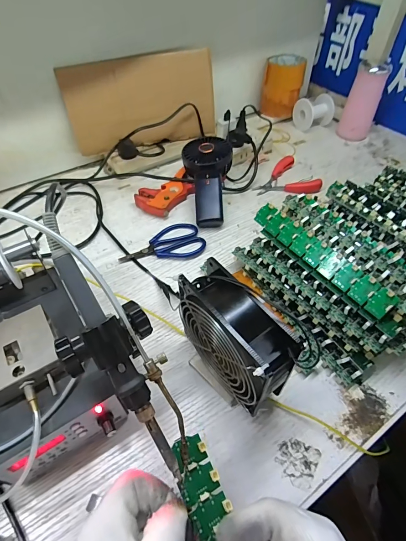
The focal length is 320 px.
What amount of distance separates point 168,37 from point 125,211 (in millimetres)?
367

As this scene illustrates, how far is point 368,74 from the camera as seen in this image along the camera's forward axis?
0.61 m

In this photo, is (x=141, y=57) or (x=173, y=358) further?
(x=141, y=57)

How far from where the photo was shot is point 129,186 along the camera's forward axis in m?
0.59

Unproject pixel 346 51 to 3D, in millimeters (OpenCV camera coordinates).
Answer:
(325, -495, 715)

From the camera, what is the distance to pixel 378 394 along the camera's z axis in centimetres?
34.8

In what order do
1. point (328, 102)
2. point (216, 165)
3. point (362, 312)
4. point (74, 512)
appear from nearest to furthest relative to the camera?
1. point (74, 512)
2. point (362, 312)
3. point (216, 165)
4. point (328, 102)

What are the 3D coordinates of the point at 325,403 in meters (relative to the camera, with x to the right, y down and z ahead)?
(0.133, 0.144, 0.342)

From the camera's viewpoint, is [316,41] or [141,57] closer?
[141,57]

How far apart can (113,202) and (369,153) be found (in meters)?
0.53

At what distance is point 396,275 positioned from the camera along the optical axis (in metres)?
0.35

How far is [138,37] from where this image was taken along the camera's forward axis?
609mm

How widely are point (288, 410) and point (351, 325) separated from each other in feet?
0.39

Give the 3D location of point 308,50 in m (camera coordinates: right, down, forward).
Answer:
(0.246, -0.514, 0.741)

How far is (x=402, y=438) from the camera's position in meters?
0.81

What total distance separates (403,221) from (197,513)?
0.42 meters

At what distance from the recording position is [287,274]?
15.88 inches

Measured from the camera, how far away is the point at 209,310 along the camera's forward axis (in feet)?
0.87

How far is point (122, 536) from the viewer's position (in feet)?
0.69

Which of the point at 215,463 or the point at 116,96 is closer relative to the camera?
the point at 215,463

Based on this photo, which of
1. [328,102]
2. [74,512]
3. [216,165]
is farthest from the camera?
[328,102]

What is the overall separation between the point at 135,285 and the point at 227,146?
29.1 cm

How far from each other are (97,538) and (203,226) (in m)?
0.40
